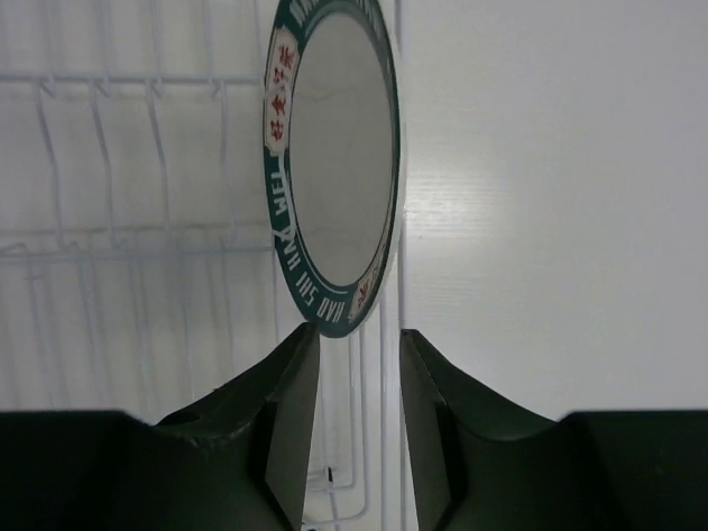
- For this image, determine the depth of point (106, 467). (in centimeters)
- Roughly 3.3 cm
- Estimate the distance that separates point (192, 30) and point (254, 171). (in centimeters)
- Roughly 9.6 cm
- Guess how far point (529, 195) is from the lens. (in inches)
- Roughly 13.6 in
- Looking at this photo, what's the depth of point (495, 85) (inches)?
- Roughly 12.8 in
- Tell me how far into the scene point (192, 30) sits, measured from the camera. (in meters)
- Roughly 0.288 m
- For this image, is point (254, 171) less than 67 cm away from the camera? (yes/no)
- Yes
